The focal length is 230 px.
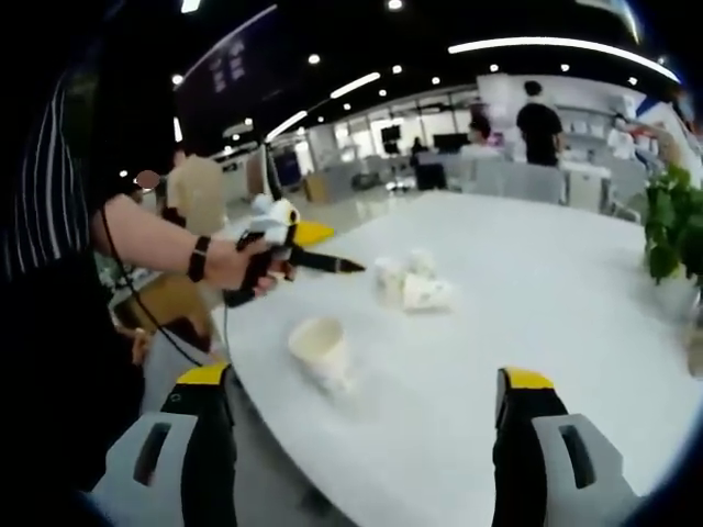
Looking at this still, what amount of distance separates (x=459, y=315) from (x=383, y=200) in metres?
4.48

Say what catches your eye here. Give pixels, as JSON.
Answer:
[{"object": "white round worktop", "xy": [571, 318]}]

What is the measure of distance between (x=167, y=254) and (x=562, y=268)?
774 mm

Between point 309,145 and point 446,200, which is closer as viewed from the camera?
point 446,200

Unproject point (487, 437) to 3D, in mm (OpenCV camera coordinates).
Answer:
(143, 198, 188)

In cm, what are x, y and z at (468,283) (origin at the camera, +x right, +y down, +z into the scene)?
(22.1, 3.5, 45.9)

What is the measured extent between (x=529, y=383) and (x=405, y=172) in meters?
5.68

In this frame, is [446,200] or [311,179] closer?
[446,200]

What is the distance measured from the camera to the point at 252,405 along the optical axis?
0.29 meters

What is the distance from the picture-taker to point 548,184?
76.6 cm

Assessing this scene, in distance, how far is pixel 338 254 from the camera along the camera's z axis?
29.00 inches

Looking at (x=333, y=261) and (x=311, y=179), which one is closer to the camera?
(x=333, y=261)

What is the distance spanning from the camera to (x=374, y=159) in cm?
520.2

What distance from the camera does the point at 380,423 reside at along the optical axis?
0.25 m

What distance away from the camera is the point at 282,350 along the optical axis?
0.40m

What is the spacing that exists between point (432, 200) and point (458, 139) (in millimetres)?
4231

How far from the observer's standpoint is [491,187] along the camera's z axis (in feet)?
3.32

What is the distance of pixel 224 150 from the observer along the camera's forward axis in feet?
15.22
